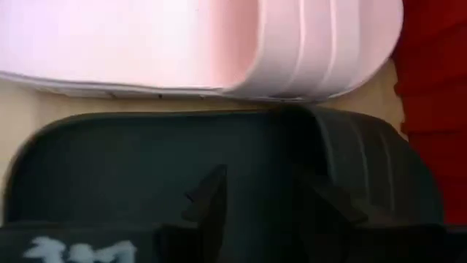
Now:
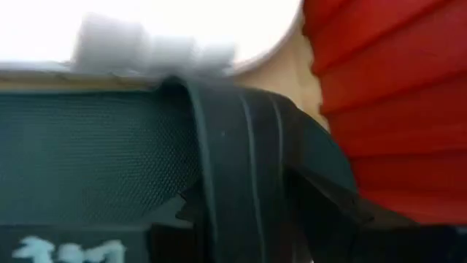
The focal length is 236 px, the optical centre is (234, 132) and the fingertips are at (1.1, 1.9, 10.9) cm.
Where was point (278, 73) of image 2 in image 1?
[368, 94]
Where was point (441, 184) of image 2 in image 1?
out of view
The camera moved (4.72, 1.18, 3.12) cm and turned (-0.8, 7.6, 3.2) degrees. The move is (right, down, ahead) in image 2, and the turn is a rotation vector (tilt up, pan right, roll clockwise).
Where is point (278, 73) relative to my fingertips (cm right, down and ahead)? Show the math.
Match in image 1: (368, 94)
Lens distortion: small
With the camera's turn undone = (368, 94) rotated by (0.8, -7.6, -3.2) degrees = (327, 87)
Disparity in x = 327 - 278 = 49 px
Pixels from centre = 327 - 234 = 93 px
Depth = (focal length * move right - pixels from centre * move ahead) / disparity = (236 * 4.72 - 93 * 3.12) / 49 = (1113.92 - 290.16) / 49 = 823.76 / 49 = 16.8 cm
Right of the camera = (x - centre x) * depth / focal length = (278 - 234) * 16.8 / 236 = 3.1 cm
Down from the camera = (y - centre y) * depth / focal length = (73 - 132) * 16.8 / 236 = -4.2 cm
Offset = (right, down, depth) - fingertips = (3.1, -4.2, 16.8) - (1.1, 1.9, 10.9) = (2.0, -6.1, 5.9) cm
Between the fingers? no
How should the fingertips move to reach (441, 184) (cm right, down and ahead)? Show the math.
Match in image 1: out of view, so can't triangulate
Estimated depth: about 10.6 cm
Right of the camera = (x - centre x) * depth / focal length = (441 - 234) * 10.6 / 236 = 9.3 cm
Down from the camera = (y - centre y) * depth / focal length = (184 - 132) * 10.6 / 236 = 2.3 cm
Offset = (right, down, depth) - fingertips = (9.3, 2.3, 10.6) - (1.1, 1.9, 10.9) = (8.2, 0.4, -0.3) cm
Between the fingers? no
